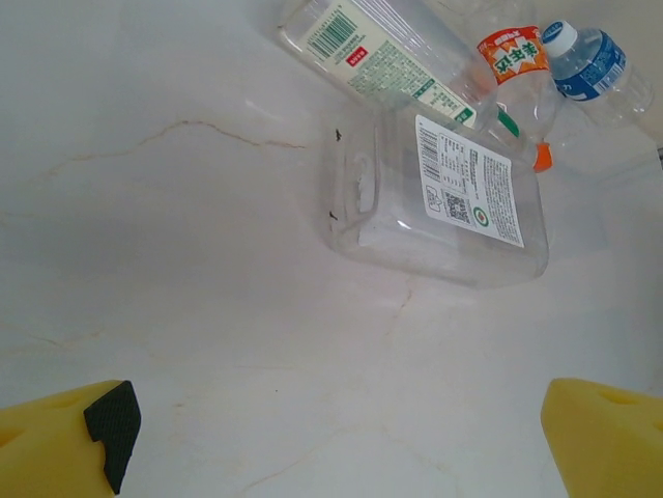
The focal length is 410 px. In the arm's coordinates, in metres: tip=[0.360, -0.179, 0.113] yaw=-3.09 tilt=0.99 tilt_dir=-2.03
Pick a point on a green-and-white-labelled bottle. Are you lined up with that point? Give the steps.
Green-and-white-labelled bottle: at (378, 51)
Where the gripper would land, going straight down: (202, 403)
Error right in the image ~ 0.057 m
Error up in the image ~ 0.174 m
Image right, in the arm's axes = (cos(yaw), sin(yaw)) = (cos(-3.09), sin(-3.09)) = (-0.999, -0.052)
Image up, in the arm's axes = (-sin(yaw), cos(yaw)) = (0.052, -0.999)
Move = error right * image right + error up * image up = 0.057 * (-0.999, -0.052) + 0.174 * (0.052, -0.999) = (-0.048, -0.177) m
New position = tip + move = (0.360, -0.179) + (-0.048, -0.177) = (0.312, -0.356) m
Length of the move = sqrt((-0.048)**2 + (-0.177)**2) = 0.183 m
Lined up (within 0.02 m)? 0.183 >= 0.02, so no
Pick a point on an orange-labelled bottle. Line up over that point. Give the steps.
Orange-labelled bottle: at (513, 57)
Where the gripper would land, going straight down: (202, 403)
Error right in the image ~ 0.199 m
Error up in the image ~ 0.252 m
Image right, in the arm's axes = (cos(yaw), sin(yaw)) = (cos(-3.09), sin(-3.09)) = (-0.999, -0.052)
Image up, in the arm's axes = (-sin(yaw), cos(yaw)) = (0.052, -0.999)
Move = error right * image right + error up * image up = 0.199 * (-0.999, -0.052) + 0.252 * (0.052, -0.999) = (-0.186, -0.262) m
New position = tip + move = (0.360, -0.179) + (-0.186, -0.262) = (0.174, -0.441) m
Length of the move = sqrt((-0.186)**2 + (-0.262)**2) = 0.321 m
Lined up already (within 0.02 m)? 0.321 >= 0.02, so no
